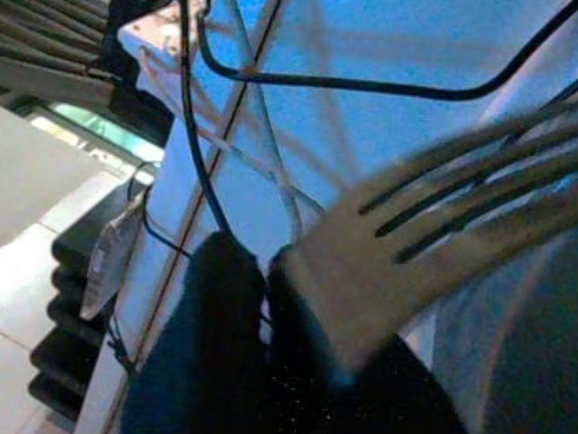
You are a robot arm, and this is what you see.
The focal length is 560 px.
**Question:** How far is pixel 412,202 from me, looking through this camera, in centimetres?
**Answer:** 7.3 cm

**Question:** Depth reading at pixel 394,278, in centimetres?
**Answer:** 7.1 cm

**Question:** Pixel 188,111 or pixel 327,429, farther from camera?
**Answer:** pixel 188,111

**Question:** Is the separation between pixel 192,152 and the camera under 20 cm? (Y/N)
**Answer:** N

**Question:** Determine whether pixel 315,420 is positioned at a distance of less than 4 cm from the camera. (Y/N)
**Answer:** N

**Question:** What distance separates pixel 477,25 from the camera, in centimetres?
**Answer:** 34.5 cm

